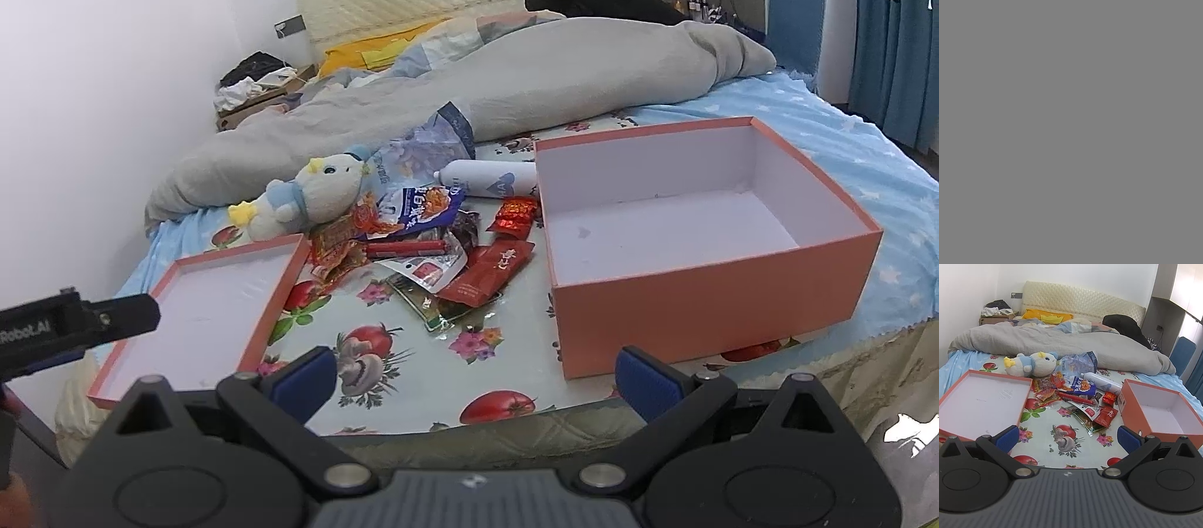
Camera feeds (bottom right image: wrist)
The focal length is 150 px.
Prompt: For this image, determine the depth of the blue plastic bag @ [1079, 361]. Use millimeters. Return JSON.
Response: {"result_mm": 739}

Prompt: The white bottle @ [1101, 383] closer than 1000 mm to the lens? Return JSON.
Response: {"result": true}

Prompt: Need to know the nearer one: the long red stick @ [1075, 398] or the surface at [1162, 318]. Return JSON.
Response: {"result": "long red stick @ [1075, 398]"}

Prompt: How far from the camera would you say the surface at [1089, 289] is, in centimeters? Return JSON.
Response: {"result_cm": 178}

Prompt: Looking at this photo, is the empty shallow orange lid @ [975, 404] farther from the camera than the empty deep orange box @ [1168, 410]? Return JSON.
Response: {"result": false}

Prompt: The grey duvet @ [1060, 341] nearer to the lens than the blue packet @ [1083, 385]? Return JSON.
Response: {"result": false}

